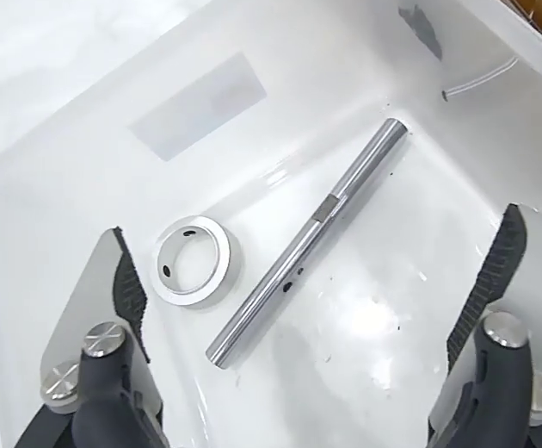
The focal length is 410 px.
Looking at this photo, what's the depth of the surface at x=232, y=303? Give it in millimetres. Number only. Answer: 225
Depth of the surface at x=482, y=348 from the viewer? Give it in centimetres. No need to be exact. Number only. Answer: 7
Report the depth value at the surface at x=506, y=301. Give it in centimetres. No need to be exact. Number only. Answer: 8
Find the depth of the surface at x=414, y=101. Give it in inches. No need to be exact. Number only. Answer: 8
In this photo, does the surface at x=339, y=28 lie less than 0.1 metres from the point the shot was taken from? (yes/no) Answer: no
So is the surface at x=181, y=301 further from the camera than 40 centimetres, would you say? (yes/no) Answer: no
